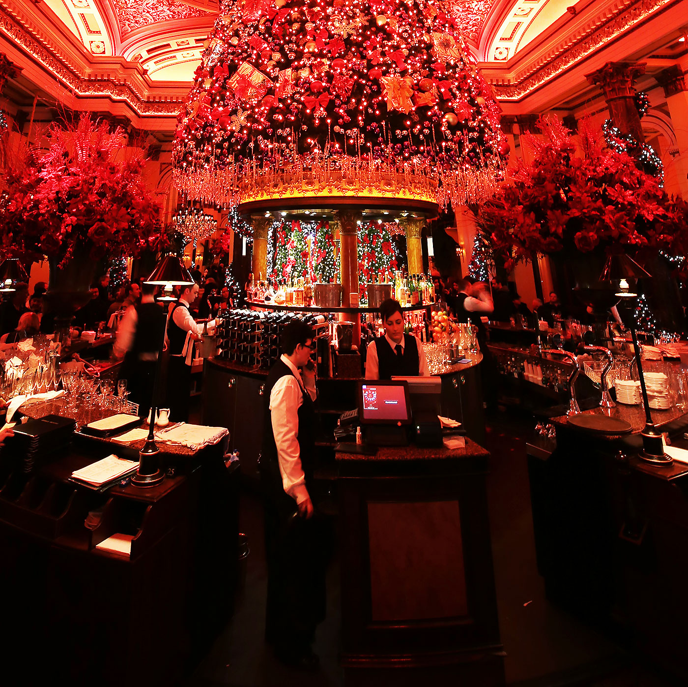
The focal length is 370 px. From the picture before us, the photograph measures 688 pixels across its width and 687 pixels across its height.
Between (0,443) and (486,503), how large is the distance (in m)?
2.55

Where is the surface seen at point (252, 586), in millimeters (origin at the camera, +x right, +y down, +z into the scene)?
(-602, 1605, 2439)

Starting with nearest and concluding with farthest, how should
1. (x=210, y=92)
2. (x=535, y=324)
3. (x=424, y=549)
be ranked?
1. (x=424, y=549)
2. (x=210, y=92)
3. (x=535, y=324)

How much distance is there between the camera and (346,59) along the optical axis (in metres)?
3.95

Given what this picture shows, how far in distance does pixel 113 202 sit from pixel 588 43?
12372 millimetres

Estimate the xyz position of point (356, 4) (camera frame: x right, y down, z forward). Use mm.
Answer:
(140, -3792, 4133)

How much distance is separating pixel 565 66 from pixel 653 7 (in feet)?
7.10

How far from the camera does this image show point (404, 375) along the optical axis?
10.1 feet

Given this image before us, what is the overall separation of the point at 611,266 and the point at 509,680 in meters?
2.34

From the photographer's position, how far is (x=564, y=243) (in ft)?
8.53

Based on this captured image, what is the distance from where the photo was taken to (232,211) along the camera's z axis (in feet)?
23.6

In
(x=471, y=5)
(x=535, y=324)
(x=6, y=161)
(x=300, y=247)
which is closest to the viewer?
(x=6, y=161)

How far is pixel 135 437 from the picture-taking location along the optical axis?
2049 mm

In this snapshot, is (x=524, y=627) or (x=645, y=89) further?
(x=645, y=89)

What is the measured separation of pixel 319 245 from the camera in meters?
5.41

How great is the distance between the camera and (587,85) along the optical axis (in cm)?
1012

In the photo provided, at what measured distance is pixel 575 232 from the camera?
254 centimetres

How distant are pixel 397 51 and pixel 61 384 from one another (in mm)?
4639

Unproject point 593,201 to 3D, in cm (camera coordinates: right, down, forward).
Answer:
(166, -94, 246)

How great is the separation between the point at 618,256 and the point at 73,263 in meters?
3.65

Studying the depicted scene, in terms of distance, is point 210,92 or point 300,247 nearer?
point 210,92

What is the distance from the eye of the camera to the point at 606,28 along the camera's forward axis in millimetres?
9039

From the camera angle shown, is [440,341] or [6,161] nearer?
[6,161]
